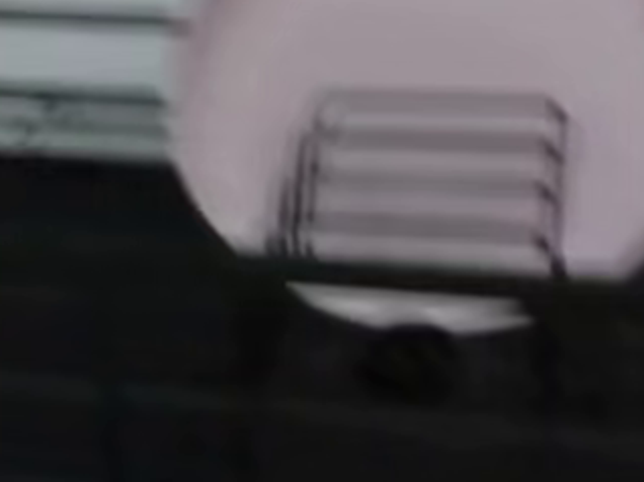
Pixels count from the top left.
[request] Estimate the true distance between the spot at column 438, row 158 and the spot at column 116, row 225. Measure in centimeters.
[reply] My estimate is 13.6 centimeters.
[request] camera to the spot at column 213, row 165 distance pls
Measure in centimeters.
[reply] Depth: 46.3 centimeters.
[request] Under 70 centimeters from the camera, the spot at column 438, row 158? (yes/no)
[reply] yes
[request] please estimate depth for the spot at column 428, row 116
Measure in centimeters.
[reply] 47.4 centimeters from the camera.
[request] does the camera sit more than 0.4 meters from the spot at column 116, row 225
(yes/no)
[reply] yes
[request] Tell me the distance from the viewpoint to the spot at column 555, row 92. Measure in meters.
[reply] That's 0.467 meters.
